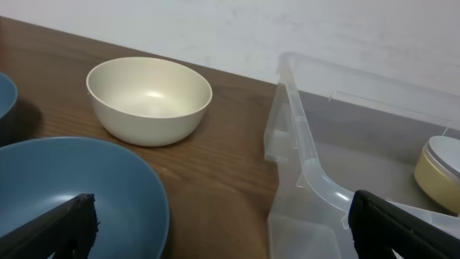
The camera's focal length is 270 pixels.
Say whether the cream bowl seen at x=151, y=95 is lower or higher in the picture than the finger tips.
higher
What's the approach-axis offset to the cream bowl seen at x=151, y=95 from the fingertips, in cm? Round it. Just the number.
34
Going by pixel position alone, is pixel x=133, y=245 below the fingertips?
yes
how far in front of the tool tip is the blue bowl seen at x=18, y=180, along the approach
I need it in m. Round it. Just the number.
0.11
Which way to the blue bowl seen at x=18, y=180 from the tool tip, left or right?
left
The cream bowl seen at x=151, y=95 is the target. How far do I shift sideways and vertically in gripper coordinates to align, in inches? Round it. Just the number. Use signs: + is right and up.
(-4, -4)
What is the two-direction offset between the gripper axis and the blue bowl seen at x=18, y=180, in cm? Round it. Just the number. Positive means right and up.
(-18, -9)
